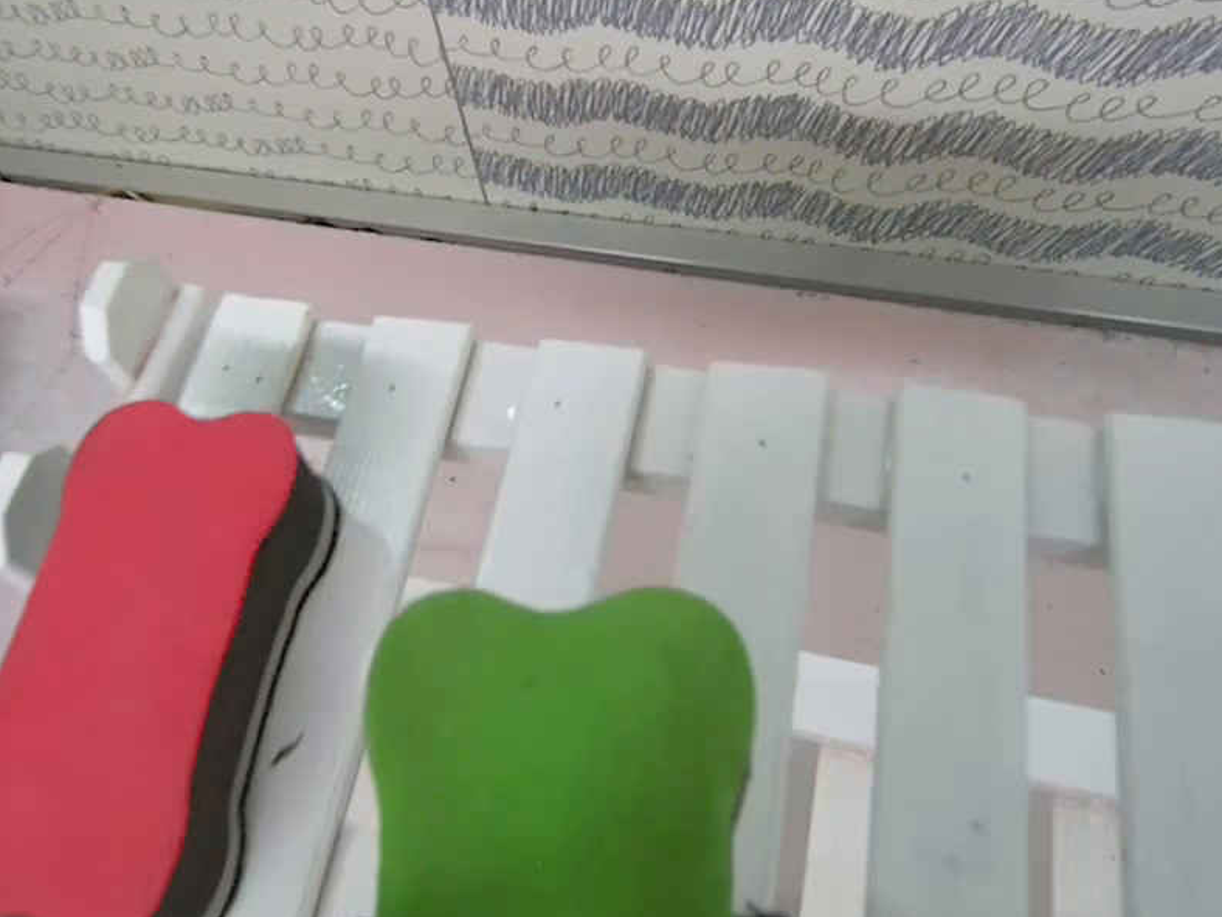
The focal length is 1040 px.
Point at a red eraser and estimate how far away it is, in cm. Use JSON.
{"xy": [86, 812], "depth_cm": 13.4}
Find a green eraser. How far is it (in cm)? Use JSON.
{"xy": [562, 734], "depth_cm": 9.4}
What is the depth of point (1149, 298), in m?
0.496
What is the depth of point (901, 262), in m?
0.529
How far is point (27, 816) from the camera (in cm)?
13.5
